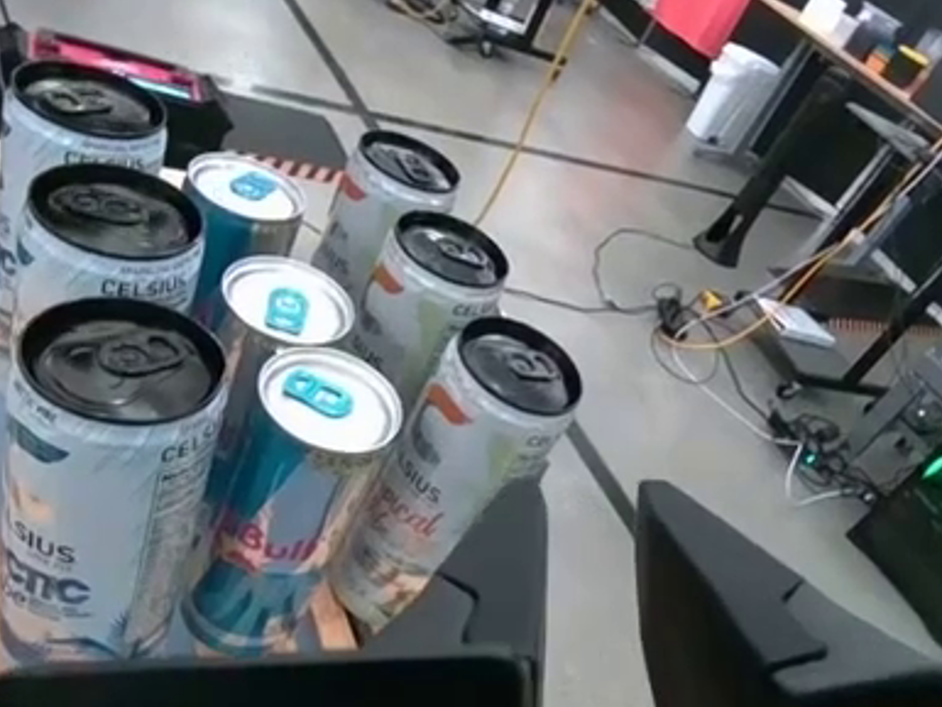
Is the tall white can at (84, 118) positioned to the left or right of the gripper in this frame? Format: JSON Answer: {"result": "left"}
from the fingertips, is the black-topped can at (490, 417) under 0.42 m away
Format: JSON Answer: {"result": true}
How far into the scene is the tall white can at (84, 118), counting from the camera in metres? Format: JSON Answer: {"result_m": 0.289}
